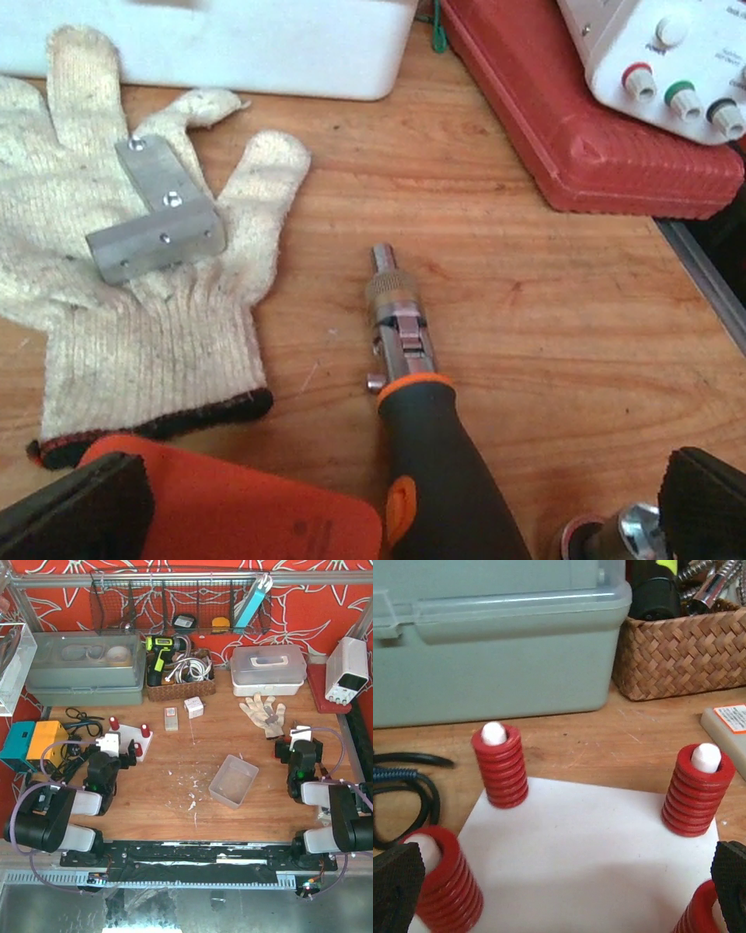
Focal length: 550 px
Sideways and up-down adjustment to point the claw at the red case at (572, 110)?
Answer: right: 84 mm; up: 29 mm
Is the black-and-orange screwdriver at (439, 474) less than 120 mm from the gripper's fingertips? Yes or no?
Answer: yes
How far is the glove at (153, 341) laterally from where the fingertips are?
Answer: left: 84 mm
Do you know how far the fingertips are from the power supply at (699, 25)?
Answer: around 252 mm
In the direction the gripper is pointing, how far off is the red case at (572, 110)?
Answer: around 220 mm
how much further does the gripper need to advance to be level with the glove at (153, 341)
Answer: around 80 mm
